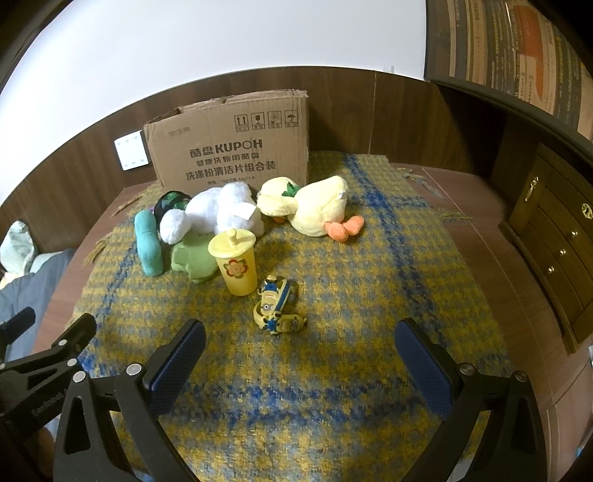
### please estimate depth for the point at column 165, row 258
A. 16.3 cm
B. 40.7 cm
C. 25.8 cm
C

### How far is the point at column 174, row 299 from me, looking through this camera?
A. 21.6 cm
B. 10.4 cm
A

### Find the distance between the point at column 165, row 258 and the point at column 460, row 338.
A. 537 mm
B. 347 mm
B

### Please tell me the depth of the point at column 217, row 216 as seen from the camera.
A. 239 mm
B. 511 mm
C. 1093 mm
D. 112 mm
A

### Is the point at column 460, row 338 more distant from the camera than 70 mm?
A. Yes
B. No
A

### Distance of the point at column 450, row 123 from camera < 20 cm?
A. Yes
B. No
B

